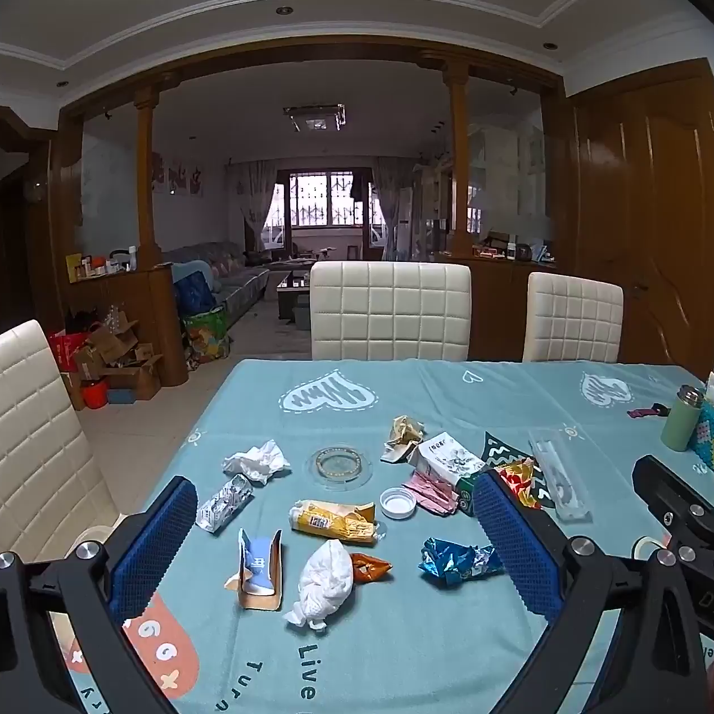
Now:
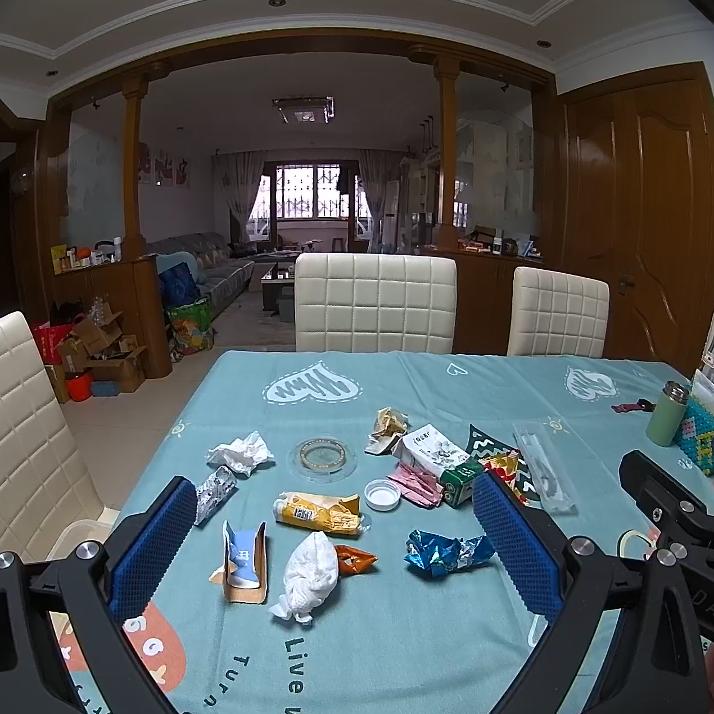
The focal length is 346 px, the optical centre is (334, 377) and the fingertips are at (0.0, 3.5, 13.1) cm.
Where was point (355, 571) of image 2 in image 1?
[370, 579]
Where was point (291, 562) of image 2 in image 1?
[306, 569]
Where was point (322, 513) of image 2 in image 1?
[337, 521]
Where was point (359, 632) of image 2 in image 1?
[372, 638]
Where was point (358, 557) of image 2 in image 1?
[373, 565]
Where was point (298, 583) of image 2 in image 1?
[312, 590]
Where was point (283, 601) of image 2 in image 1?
[298, 608]
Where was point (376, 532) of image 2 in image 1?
[392, 540]
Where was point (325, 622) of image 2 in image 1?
[339, 629]
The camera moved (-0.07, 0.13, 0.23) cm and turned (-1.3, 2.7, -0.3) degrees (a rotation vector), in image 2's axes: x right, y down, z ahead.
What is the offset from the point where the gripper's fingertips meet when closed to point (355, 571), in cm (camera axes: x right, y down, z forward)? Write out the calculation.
In image 1: (370, 579)
Lens distortion: too large to triangulate
Estimated depth ≈ 28.2 cm
Right of the camera ≈ 1.9 cm
Down from the camera ≈ 17.8 cm
From the fingertips = (right, down, depth) − fingertips = (1.9, 17.8, 28.2) − (0.0, 3.5, 13.1) = (1.9, 14.3, 15.1) cm
Is that point where the fingertips would close? no
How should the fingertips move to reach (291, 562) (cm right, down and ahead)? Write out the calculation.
In image 1: (306, 569)
Lens distortion: too large to triangulate
Estimated depth ≈ 26.7 cm
Right of the camera ≈ -3.8 cm
Down from the camera ≈ 15.9 cm
From the fingertips = (right, down, depth) − fingertips = (-3.8, 15.9, 26.7) − (0.0, 3.5, 13.1) = (-3.8, 12.4, 13.6) cm
Is that point where the fingertips would close? no
